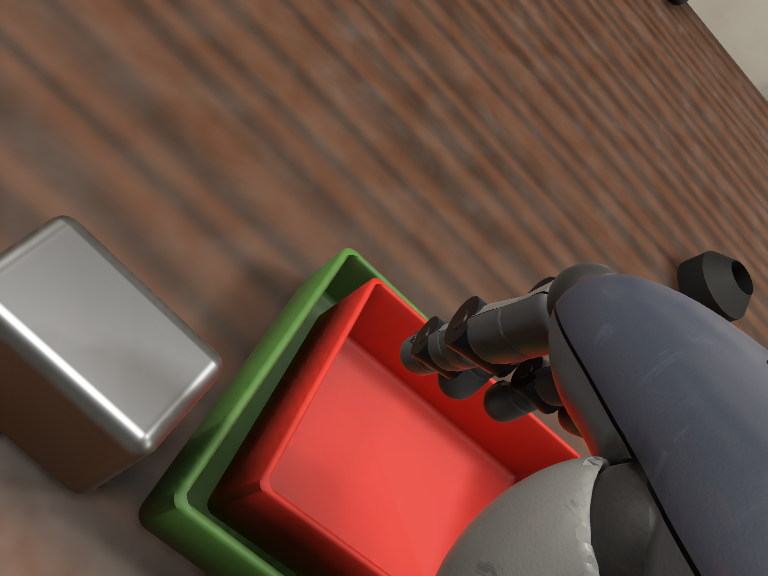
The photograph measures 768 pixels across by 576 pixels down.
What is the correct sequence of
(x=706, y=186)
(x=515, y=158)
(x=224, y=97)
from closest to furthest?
(x=224, y=97), (x=515, y=158), (x=706, y=186)

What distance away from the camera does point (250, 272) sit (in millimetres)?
412

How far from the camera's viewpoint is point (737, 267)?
2.430 feet

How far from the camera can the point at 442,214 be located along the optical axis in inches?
21.46

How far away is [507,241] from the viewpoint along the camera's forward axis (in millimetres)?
584

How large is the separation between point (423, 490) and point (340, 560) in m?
0.110

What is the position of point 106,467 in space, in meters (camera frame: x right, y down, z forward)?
(-0.107, 0.069, 0.263)

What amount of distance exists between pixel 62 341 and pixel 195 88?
251mm

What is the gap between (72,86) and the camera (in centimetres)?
38.9

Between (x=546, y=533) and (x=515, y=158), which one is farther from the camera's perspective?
(x=515, y=158)

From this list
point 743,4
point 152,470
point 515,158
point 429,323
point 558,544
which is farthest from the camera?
point 743,4

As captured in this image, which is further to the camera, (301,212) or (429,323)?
(301,212)

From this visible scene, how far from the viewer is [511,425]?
0.426m

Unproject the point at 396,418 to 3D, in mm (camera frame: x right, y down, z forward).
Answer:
(8, 81, 422)

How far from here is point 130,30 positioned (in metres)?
0.431

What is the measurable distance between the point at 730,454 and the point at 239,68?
1.481 feet

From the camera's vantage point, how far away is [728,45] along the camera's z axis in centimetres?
279.0

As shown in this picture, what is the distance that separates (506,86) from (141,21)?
37.8 centimetres

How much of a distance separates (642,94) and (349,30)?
497 mm

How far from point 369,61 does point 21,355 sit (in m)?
0.410

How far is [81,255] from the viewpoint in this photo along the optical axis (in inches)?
10.16

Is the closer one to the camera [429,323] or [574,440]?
[429,323]

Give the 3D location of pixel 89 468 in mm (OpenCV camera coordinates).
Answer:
(-117, 72, 271)
